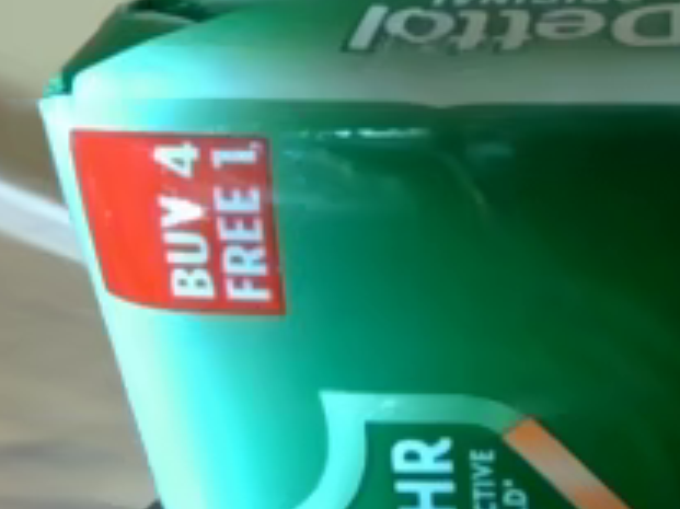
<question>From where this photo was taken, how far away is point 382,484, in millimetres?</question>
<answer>about 68 millimetres</answer>
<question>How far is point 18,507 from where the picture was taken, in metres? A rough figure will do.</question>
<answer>about 0.38 metres</answer>
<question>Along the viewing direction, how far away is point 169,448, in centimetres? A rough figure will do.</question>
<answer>about 7 centimetres</answer>
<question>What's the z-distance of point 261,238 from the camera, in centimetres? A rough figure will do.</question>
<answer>about 6 centimetres</answer>
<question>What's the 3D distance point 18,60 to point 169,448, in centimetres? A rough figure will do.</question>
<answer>about 31 centimetres</answer>
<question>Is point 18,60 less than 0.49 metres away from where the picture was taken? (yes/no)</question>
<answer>yes</answer>
